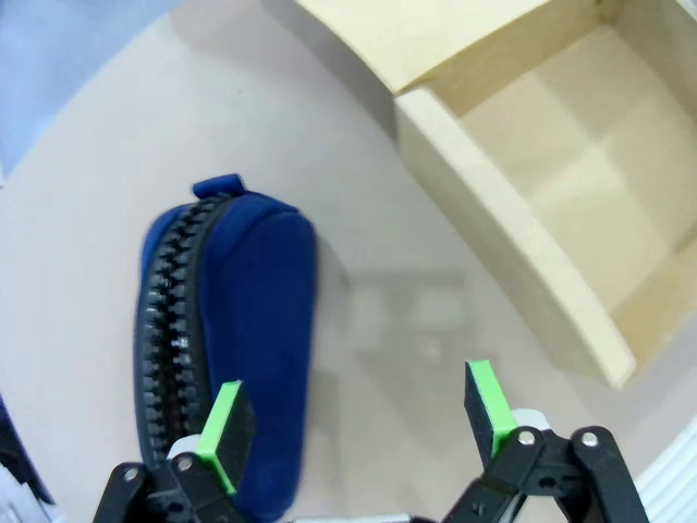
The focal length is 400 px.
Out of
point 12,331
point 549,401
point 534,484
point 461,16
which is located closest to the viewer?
point 534,484

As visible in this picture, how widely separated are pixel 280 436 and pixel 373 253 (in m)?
0.130

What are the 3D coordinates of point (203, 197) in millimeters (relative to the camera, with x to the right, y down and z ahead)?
(-80, -38, 203)

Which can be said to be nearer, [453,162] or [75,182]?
[453,162]

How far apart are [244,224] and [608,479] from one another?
183 mm

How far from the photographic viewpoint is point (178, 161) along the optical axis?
0.286 meters

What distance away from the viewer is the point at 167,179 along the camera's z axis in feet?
0.936

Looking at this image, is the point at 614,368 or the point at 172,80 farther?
the point at 172,80

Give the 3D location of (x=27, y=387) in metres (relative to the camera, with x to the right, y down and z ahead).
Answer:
(-0.322, 0.119, 0.287)

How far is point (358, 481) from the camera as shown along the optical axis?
0.797 feet

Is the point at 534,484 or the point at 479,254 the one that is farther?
the point at 479,254

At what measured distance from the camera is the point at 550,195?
9.66 inches

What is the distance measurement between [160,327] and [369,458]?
6.38 inches

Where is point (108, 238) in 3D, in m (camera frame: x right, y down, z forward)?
(-0.202, -0.025, 0.288)

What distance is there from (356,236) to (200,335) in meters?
0.126

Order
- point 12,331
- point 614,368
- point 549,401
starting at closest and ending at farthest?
point 614,368 → point 549,401 → point 12,331

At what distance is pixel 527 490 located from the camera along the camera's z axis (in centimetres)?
8.1

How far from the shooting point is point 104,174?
0.296 metres

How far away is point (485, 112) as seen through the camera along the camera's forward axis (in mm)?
257

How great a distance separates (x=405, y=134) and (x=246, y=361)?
149mm

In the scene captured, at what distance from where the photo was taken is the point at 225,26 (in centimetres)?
29.7

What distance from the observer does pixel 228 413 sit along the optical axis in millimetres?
117

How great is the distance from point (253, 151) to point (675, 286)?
303 millimetres
